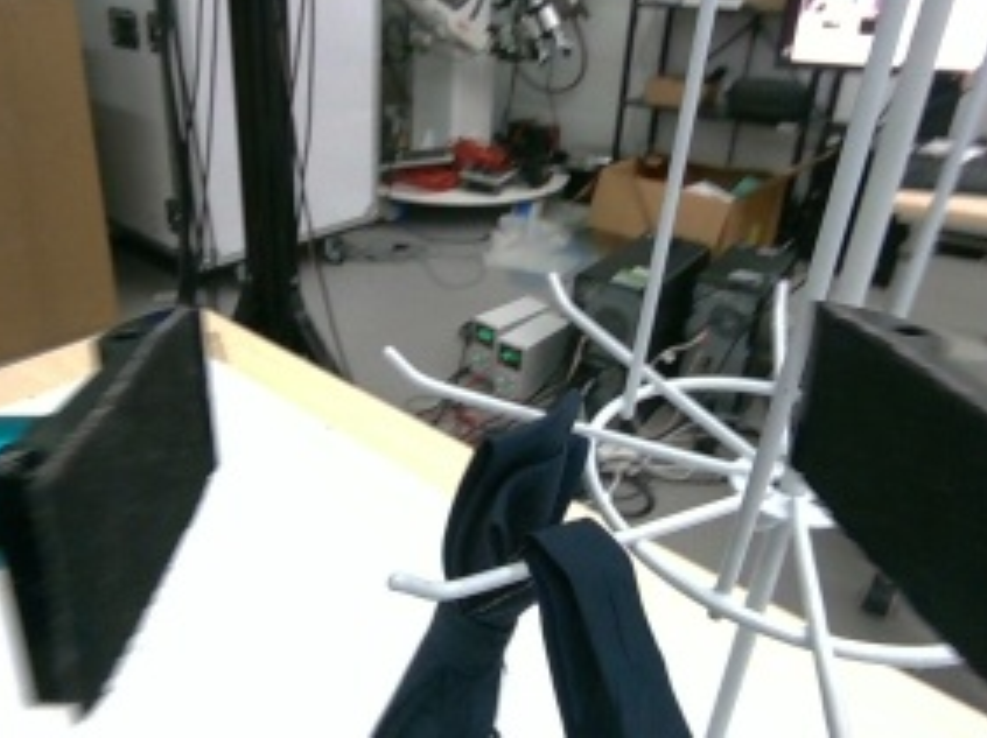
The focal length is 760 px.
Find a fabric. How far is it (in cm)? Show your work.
Pixel: (610, 680)
Endpoints: (546, 648), (645, 626)
Apparent size = sqrt((645 - 546)**2 + (648 - 626)**2) = 101 px
Actual size ~ 1.8 cm
Depth = focal length * actual size / apparent size = 760 * 1.8 / 101 = 13.5 cm
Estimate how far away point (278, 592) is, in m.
0.41
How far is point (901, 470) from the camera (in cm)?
8.3
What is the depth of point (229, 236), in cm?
215.5
